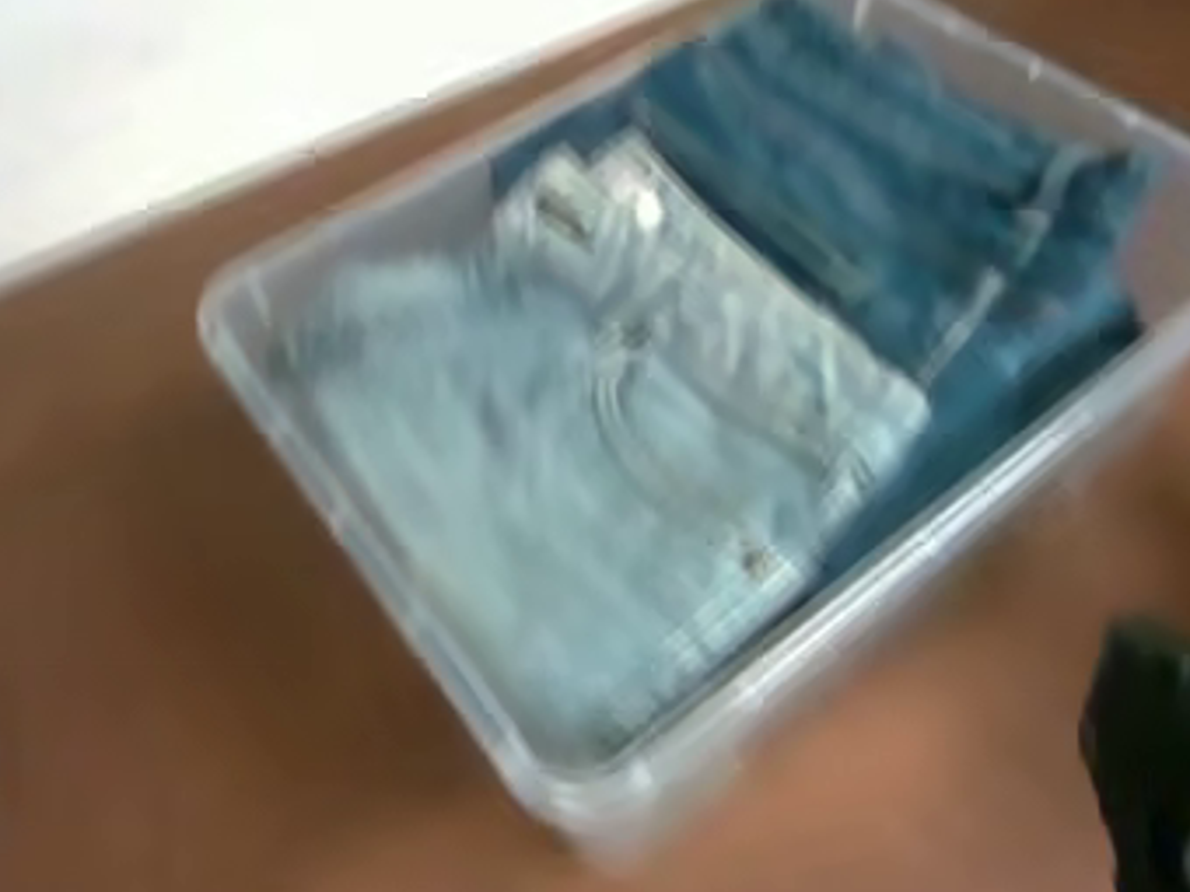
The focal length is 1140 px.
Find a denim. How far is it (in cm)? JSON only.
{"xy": [621, 425], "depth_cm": 43.7}
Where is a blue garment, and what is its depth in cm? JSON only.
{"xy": [939, 215], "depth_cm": 48.4}
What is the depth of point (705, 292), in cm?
45.8
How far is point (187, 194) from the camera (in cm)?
73.7
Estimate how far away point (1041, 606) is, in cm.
49.8
